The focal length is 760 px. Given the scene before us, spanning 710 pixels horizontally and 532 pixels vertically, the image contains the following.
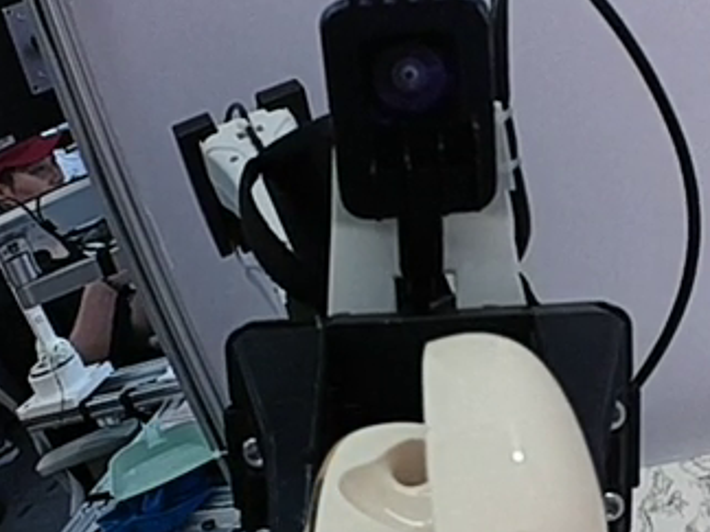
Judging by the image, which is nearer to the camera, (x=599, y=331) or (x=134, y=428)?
(x=599, y=331)

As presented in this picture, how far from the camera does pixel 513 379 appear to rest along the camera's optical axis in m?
0.087

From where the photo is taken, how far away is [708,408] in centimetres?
67.2

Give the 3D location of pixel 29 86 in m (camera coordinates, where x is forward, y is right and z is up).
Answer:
(0.830, -0.388, 0.216)

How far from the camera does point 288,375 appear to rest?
0.155m

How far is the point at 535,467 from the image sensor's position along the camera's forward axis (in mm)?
75

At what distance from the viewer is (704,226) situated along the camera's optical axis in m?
0.619

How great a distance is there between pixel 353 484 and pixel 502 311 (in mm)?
84

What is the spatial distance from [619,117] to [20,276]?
70.1 cm

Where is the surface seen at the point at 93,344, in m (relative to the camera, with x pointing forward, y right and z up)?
(1.361, -0.494, -0.144)

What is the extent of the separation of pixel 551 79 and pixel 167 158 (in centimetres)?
36.3

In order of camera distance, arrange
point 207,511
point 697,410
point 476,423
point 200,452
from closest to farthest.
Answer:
point 476,423 → point 697,410 → point 207,511 → point 200,452

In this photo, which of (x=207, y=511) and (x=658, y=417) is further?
(x=207, y=511)

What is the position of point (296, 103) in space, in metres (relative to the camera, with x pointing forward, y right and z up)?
(0.506, -0.040, 0.110)

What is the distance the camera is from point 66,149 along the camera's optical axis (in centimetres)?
85.6

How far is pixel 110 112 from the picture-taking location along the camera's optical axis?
0.709 metres

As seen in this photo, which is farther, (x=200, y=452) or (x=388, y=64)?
(x=200, y=452)

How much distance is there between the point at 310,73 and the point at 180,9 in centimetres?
13.8

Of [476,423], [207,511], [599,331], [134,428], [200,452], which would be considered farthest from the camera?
[134,428]

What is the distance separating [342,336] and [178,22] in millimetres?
569

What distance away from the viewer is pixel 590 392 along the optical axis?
138 mm

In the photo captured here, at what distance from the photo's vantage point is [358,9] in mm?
156

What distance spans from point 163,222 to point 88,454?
76.5 centimetres
